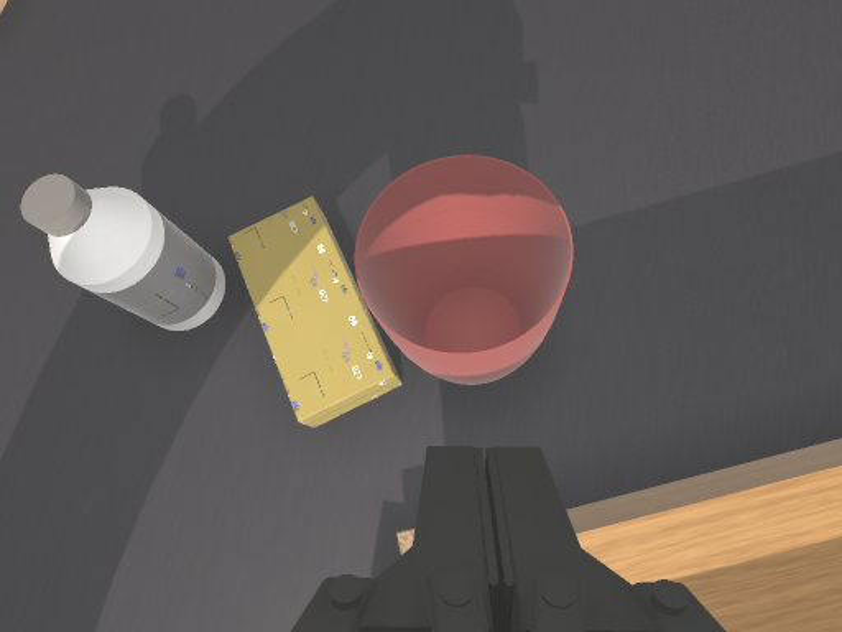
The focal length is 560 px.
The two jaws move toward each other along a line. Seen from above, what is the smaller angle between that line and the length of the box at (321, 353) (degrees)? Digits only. 64
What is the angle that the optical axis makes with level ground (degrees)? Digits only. 71
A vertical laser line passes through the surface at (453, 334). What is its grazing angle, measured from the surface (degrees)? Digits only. 90
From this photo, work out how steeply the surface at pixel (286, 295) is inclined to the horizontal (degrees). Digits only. 0
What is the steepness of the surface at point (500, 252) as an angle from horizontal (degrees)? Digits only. 81
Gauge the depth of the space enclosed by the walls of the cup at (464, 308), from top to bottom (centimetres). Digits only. 13.1
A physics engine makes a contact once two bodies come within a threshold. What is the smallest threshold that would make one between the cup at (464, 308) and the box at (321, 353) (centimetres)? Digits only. 1.7
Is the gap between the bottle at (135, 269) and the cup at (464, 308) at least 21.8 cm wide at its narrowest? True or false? False
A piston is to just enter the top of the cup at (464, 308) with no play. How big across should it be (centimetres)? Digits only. 9.4
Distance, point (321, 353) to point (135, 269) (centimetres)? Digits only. 11.7
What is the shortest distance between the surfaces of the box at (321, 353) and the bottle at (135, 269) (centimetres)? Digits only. 2.1
